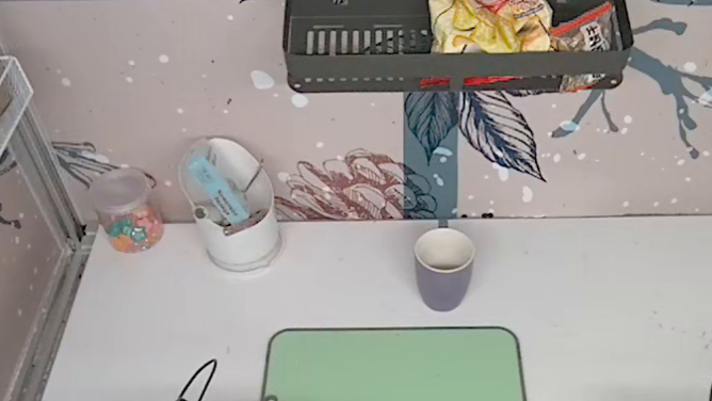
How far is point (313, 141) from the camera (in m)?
1.175
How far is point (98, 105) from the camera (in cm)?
112.0
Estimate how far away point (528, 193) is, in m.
1.244
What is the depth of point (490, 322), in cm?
111.0
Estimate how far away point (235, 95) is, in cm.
111.1
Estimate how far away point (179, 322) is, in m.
1.104
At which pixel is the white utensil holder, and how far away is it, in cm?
(229, 188), 106.2 cm
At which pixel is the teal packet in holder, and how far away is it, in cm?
(227, 199), 106.0 cm
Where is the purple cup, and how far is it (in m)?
(445, 255), 1.124 m
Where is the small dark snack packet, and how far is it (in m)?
(599, 30), 0.876 m
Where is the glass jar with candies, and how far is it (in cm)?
(129, 205), 114.1 cm
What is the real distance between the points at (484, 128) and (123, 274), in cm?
58.9
